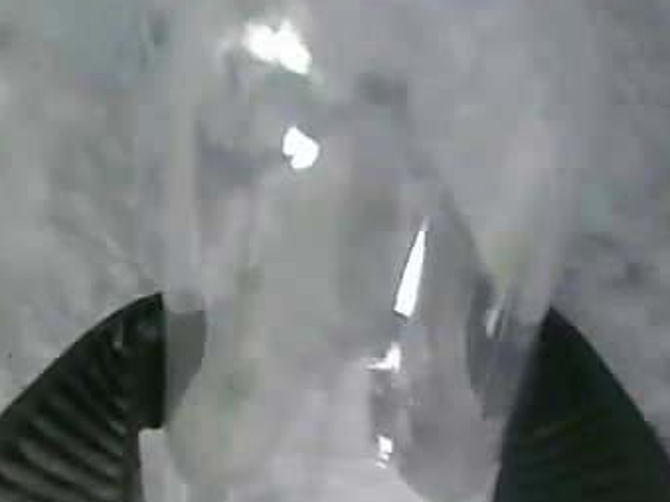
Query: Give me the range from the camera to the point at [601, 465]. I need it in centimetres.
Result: 9.6 centimetres
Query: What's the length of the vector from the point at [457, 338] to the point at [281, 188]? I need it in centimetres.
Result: 3.1 centimetres
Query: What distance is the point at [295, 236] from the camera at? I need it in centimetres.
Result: 11.6 centimetres
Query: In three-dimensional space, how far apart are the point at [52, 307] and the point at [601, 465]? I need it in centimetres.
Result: 8.5 centimetres
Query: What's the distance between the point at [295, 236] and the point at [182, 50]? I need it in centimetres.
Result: 2.8 centimetres
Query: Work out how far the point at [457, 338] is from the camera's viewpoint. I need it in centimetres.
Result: 12.1 centimetres
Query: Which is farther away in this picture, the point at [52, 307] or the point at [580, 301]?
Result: The point at [52, 307]
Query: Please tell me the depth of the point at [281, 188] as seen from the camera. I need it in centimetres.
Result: 11.3 centimetres
